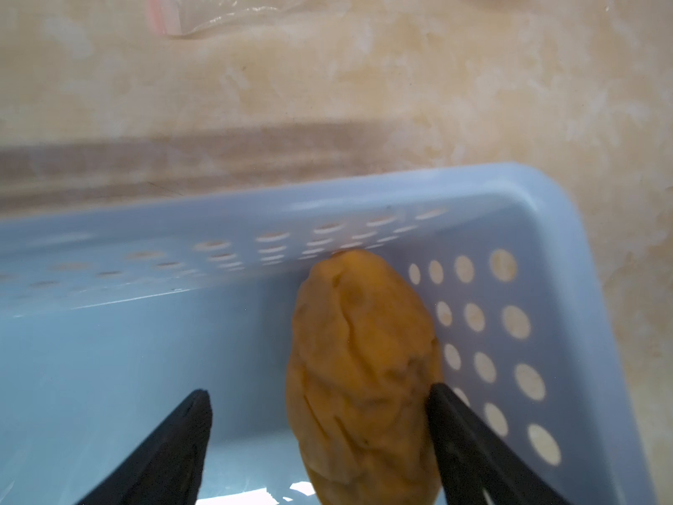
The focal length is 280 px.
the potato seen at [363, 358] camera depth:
8.7 cm
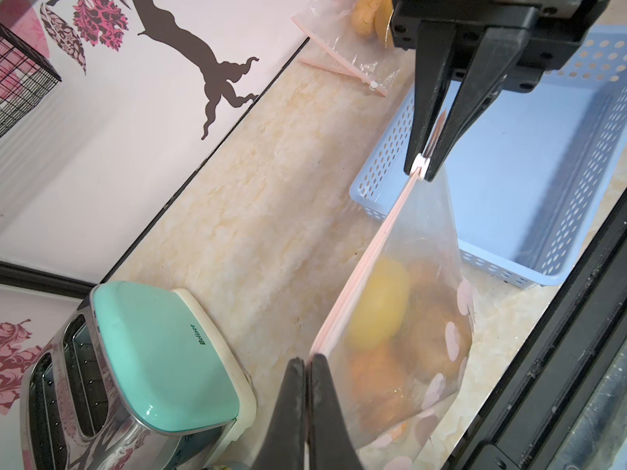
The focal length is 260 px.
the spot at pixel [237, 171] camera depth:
61.7 cm
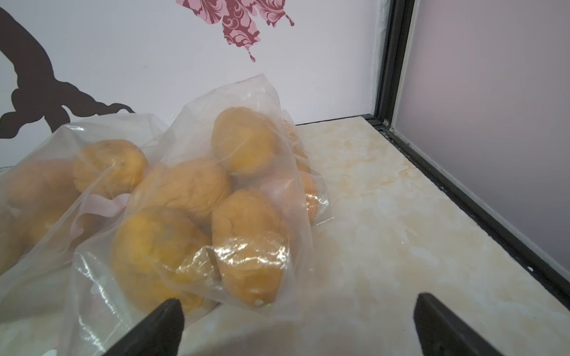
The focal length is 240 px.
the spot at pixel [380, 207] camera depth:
28.1 cm
